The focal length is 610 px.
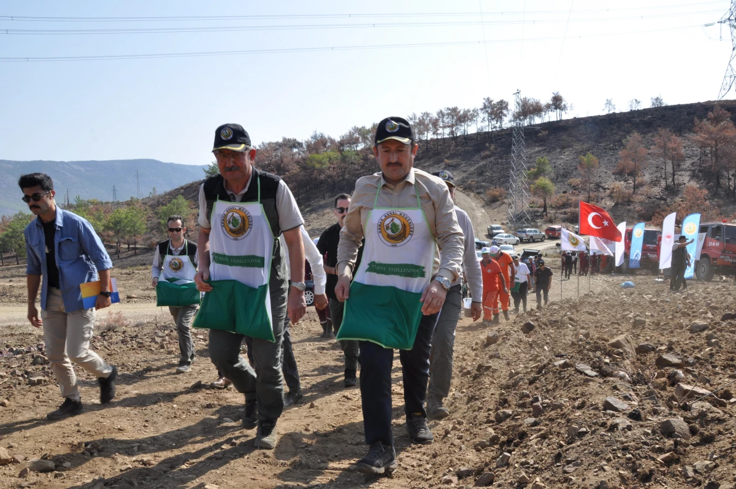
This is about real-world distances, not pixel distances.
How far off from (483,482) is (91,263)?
142 inches

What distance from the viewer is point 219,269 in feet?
13.1

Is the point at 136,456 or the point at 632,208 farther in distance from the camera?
the point at 632,208

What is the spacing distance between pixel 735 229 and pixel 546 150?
5754 centimetres

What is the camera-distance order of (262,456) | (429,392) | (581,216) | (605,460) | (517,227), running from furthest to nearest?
(517,227), (581,216), (429,392), (262,456), (605,460)

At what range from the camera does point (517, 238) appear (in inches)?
1885

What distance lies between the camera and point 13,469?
3818mm

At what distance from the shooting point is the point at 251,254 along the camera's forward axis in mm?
3943

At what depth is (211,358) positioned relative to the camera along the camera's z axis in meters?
4.08

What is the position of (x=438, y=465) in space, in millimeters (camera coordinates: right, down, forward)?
(439, 1379, 3820)

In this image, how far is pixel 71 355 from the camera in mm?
4891

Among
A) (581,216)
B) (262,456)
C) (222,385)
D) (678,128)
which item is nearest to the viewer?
(262,456)

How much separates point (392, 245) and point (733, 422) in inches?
81.9

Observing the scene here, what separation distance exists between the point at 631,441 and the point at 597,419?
1.30 feet

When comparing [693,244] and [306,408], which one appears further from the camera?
[693,244]

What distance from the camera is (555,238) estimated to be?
50125mm

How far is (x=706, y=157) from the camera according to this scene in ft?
207

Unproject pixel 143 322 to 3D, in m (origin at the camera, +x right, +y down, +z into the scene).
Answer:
(-4.47, 1.55, 12.16)

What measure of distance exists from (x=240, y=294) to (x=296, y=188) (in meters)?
73.9

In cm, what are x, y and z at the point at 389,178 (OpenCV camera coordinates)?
(13, -41, 378)

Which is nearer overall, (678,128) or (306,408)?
(306,408)

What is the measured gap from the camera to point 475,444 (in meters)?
4.11

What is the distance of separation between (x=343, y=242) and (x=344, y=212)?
2.49 metres
